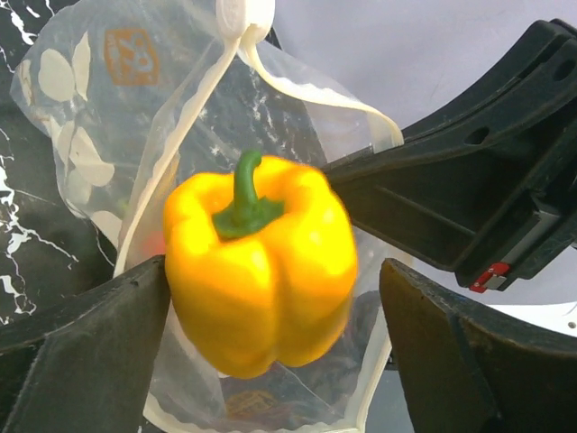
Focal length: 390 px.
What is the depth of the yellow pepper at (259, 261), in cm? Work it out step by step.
Real span ≈ 6.4 cm
Opposite edges: (169, 283), (353, 240)
Span in the image = √((353 - 169)² + (283 - 240)²) = 189 px
Distance = focal length · real span / span in the image = 390 · 6.4 / 189 = 13.2 cm
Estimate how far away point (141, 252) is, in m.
0.162
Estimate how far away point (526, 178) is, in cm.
15.0
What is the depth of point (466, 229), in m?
0.173
